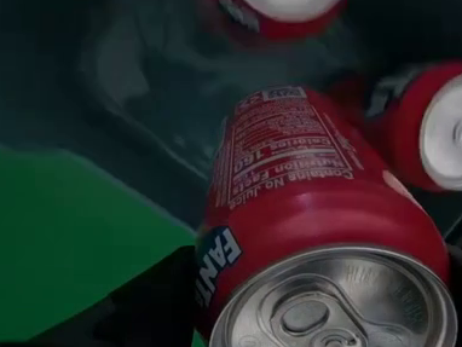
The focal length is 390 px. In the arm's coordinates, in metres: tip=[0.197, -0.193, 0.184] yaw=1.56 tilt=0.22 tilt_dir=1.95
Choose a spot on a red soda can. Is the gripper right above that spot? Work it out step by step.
Red soda can: at (304, 204)
Going straight down, the gripper lands at: (309, 260)
Error right in the picture ≈ -0.008 m
Error up in the picture ≈ 0.023 m
Picture right, in the arm's axes = (cos(yaw), sin(yaw)) = (cos(1.56), sin(1.56)) = (0.011, 1.000)
Picture up, in the arm's axes = (-sin(yaw), cos(yaw)) = (-1.000, 0.011)
Move = error right × picture right + error up × picture up = -0.008 × (0.011, 1.000) + 0.023 × (-1.000, 0.011) = (-0.023, -0.008) m
Goal = tip + move = (0.197, -0.193) + (-0.023, -0.008) = (0.174, -0.201) m
Distance to move = √((-0.023)² + (-0.008)²) = 0.024 m
Lined up (within 0.02 m)? 0.024 ≥ 0.02, so no
